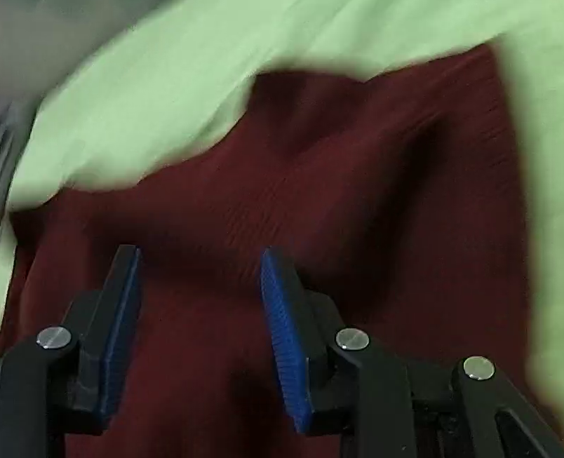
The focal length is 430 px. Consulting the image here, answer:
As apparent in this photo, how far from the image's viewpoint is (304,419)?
0.252ft

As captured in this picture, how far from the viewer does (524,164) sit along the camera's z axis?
0.157m

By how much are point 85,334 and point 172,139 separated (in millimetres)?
288

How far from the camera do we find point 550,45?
0.522 ft

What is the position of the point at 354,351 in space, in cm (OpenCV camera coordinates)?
(1.5, 2.5, 8.4)

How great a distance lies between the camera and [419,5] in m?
0.220

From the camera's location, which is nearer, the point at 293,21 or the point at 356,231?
the point at 356,231

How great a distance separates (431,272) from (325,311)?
70 millimetres

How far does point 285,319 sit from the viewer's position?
3.75 inches

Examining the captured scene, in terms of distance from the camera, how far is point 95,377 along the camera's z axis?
0.241ft

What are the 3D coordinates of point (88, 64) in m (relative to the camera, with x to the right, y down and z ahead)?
(-0.261, -0.220, 0.517)

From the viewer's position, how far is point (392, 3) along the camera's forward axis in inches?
9.18

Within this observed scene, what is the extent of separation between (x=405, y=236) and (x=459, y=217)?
0.022 m

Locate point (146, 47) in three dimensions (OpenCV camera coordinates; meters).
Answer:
(-0.148, -0.200, 0.432)

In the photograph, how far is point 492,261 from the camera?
140 mm

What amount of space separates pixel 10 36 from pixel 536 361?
656 mm

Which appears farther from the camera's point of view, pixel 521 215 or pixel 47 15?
pixel 47 15

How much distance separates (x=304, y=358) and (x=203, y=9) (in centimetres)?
39.5

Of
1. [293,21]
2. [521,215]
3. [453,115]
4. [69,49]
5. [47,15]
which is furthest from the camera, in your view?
[69,49]

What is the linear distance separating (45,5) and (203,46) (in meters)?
0.257

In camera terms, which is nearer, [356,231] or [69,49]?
[356,231]

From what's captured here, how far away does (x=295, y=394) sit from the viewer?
83 millimetres

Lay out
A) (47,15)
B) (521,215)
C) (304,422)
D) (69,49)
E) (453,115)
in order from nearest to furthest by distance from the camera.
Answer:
(304,422) < (521,215) < (453,115) < (47,15) < (69,49)
